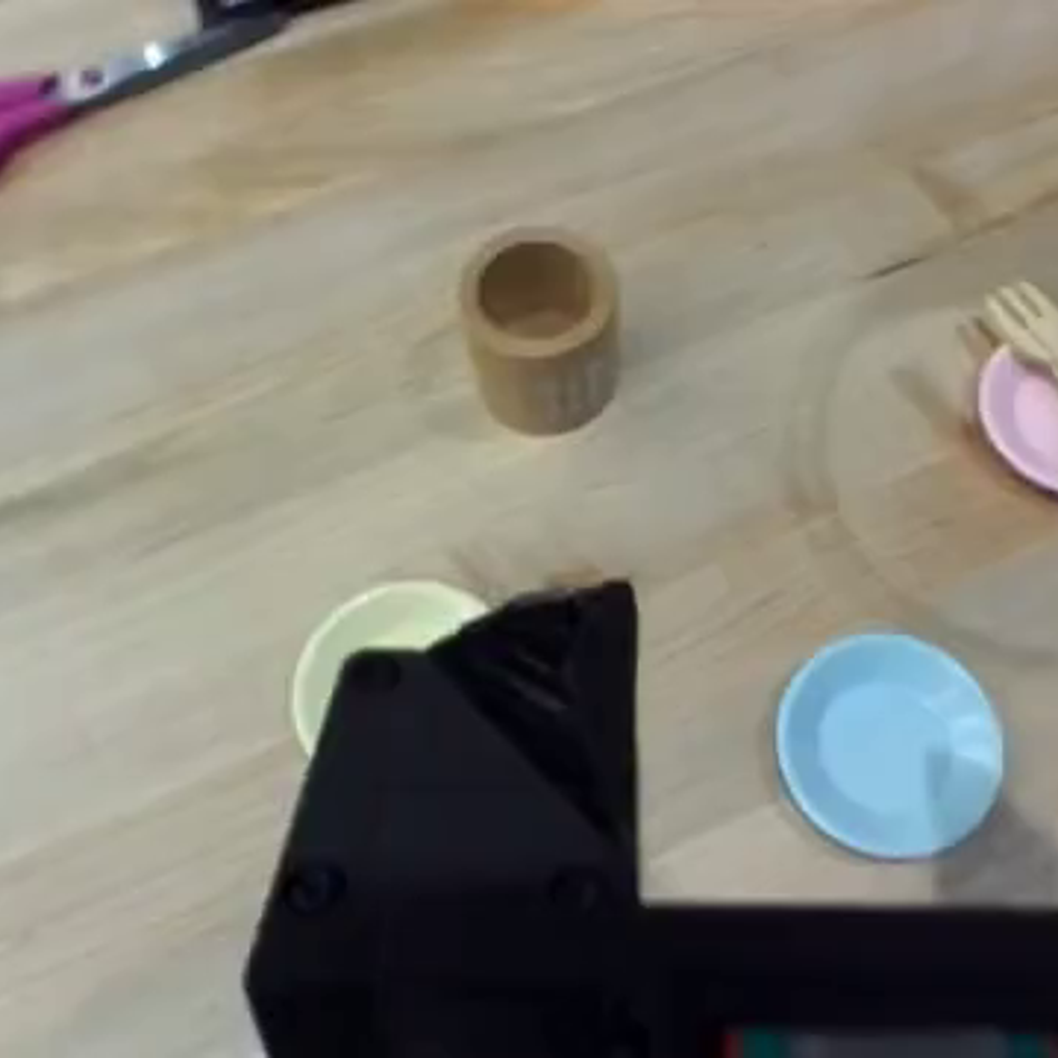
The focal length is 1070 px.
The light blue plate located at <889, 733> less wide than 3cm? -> no
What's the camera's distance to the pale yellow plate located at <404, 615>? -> 39.1cm.
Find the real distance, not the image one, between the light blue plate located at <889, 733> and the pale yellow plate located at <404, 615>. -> 18.0cm or so.
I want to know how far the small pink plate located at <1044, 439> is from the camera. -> Its depth is about 43.0cm.
